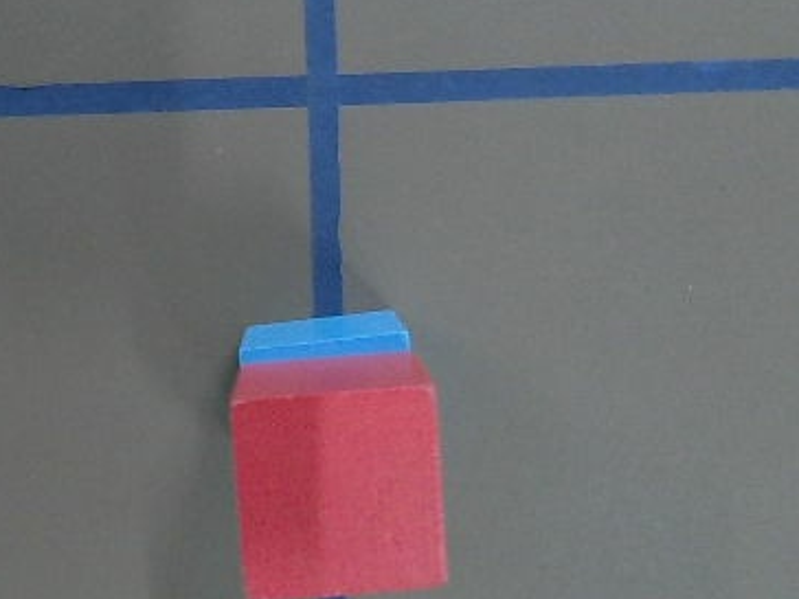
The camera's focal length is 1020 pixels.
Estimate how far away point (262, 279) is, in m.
0.332
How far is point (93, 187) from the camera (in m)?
0.327
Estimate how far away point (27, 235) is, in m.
0.329
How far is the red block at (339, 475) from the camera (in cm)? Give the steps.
Real span ≈ 5.0 cm
Endpoints: (236, 485), (441, 467)
Apparent span = √((441 - 236)² + (485 - 467)²) = 206 px
Distance = focal length × real span / apparent span = 1020 × 5.0 / 206 = 24.8 cm
